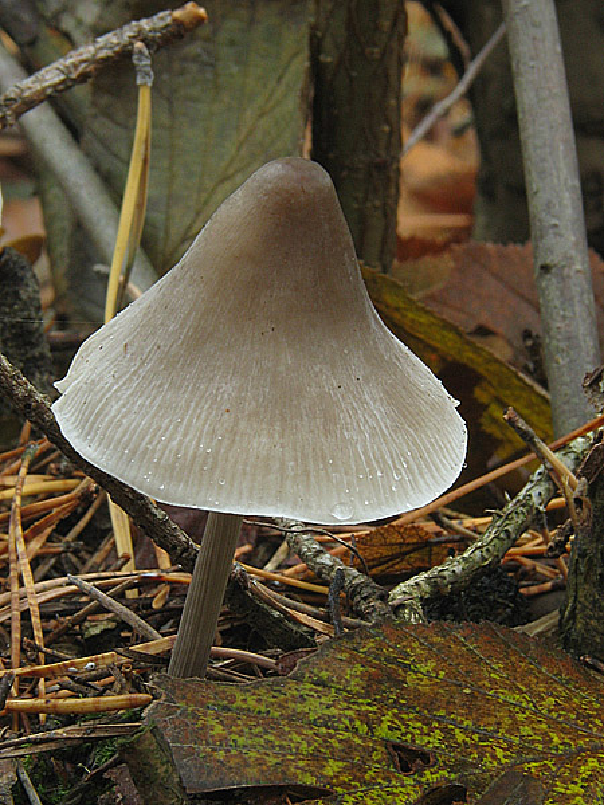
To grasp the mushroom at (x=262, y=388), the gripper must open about 1.6in.
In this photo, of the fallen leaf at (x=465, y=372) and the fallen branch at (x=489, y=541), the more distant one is the fallen leaf.
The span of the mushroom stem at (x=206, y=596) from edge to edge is 0.1in.
